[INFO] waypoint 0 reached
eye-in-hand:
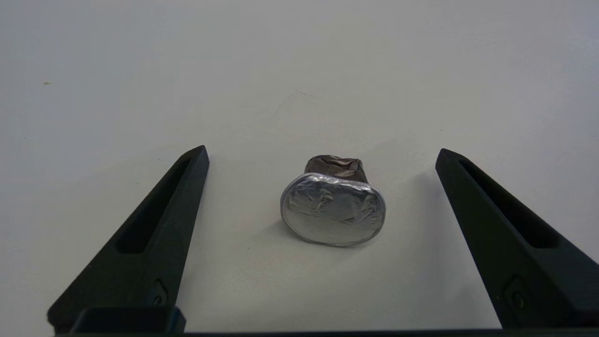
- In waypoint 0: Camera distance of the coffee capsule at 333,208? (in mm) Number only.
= 102
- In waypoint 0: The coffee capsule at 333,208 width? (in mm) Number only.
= 34
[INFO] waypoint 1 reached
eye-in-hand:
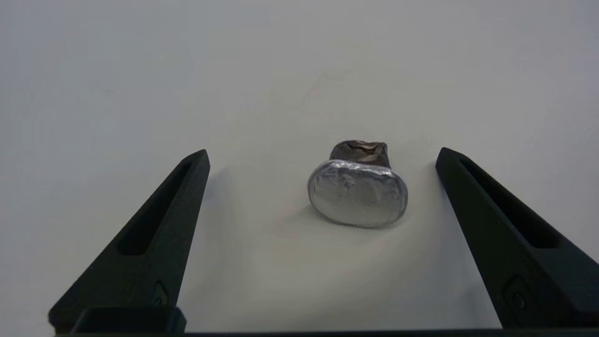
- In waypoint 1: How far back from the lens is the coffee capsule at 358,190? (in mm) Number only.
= 106
